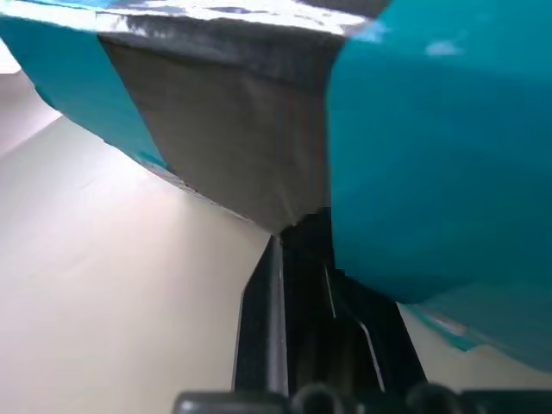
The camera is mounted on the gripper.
Report the depth value at pixel (x=172, y=264).
1: 11 inches 2: 5 inches 3: 1 inch 4: 2 inches
2
Report the depth value at pixel (x=146, y=261).
1: 11 inches 2: 5 inches
2
Report the depth value at pixel (x=375, y=286).
1: 2 inches 2: 5 inches 3: 8 inches 4: 3 inches
4
Report the depth value at pixel (x=197, y=251).
1: 5 inches 2: 11 inches 3: 2 inches 4: 1 inch
1
